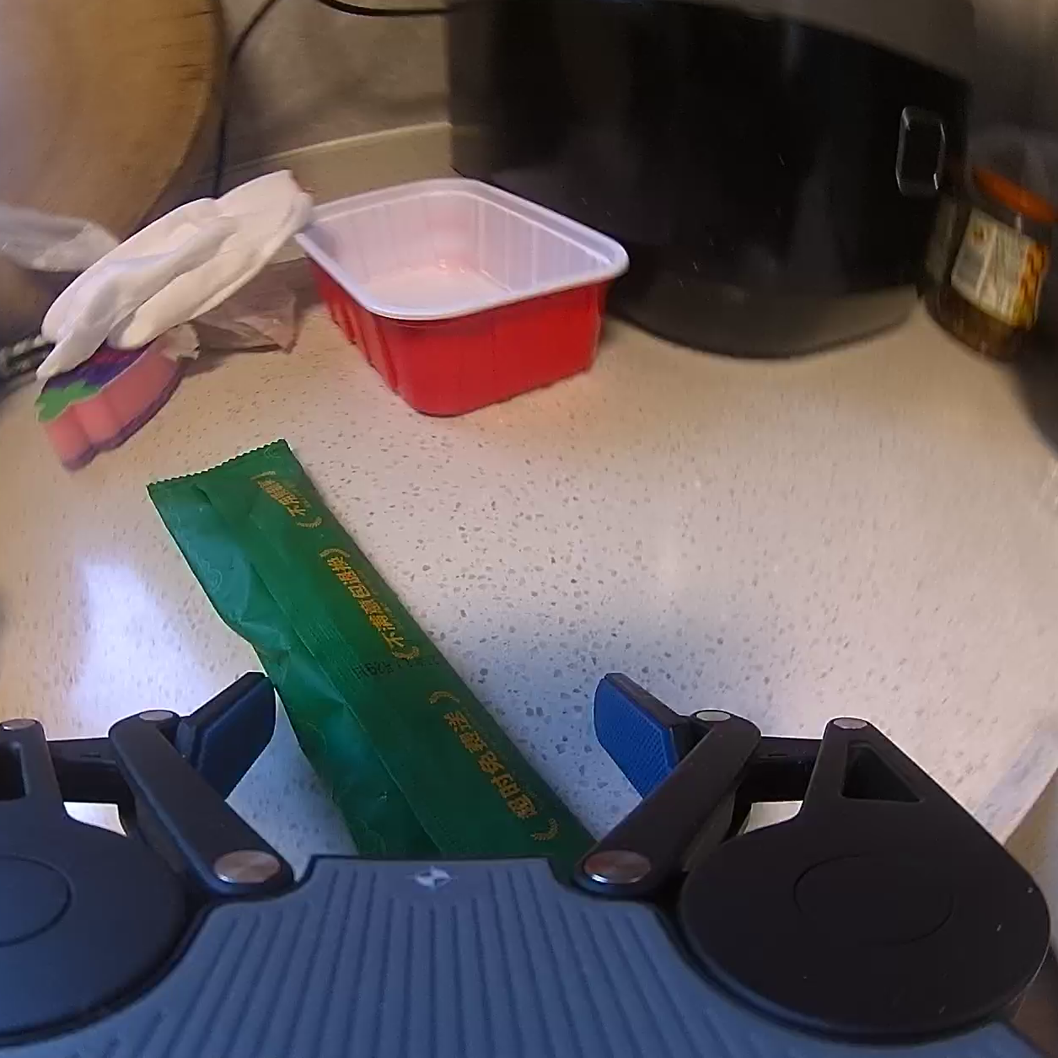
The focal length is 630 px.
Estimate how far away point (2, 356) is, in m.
0.330
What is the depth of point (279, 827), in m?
0.147
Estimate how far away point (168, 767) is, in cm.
7.4
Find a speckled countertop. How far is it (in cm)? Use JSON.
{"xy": [720, 502], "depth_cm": 21.2}
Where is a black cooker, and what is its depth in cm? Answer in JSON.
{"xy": [695, 147], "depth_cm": 20.8}
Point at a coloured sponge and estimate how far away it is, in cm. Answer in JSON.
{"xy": [105, 401], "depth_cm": 25.7}
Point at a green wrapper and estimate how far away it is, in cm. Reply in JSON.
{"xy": [341, 636], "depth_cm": 18.1}
